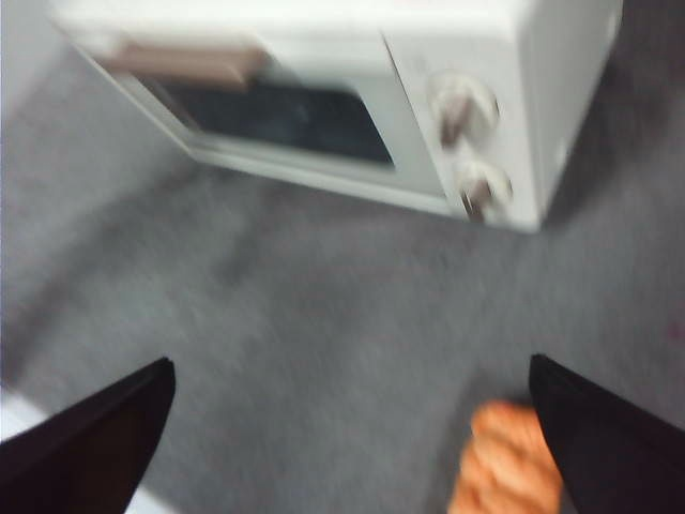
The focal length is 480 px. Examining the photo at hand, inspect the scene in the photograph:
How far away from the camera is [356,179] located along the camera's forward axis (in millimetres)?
395

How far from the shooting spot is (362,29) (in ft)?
0.77

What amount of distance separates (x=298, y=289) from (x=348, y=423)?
12.2 centimetres

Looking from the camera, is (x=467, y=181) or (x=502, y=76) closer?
(x=502, y=76)

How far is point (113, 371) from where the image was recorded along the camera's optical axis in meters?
0.45

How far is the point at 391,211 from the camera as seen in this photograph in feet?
1.38

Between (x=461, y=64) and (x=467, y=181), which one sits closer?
(x=461, y=64)

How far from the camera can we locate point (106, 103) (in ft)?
2.19

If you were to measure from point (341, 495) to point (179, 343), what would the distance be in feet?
0.66

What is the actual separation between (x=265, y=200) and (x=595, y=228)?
0.29 m

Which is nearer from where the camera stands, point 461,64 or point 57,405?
point 461,64

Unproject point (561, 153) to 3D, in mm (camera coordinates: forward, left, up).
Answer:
(324, -140, 68)

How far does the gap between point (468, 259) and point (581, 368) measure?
110 mm

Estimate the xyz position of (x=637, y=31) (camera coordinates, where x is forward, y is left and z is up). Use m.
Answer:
(0.413, -0.245, 0.192)

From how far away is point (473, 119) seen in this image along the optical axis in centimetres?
25.4

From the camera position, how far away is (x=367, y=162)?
1.186ft

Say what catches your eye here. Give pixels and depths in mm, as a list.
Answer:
- bread (510, 465): 268 mm
- knobs (467, 107): 242 mm

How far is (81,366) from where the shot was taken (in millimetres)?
463
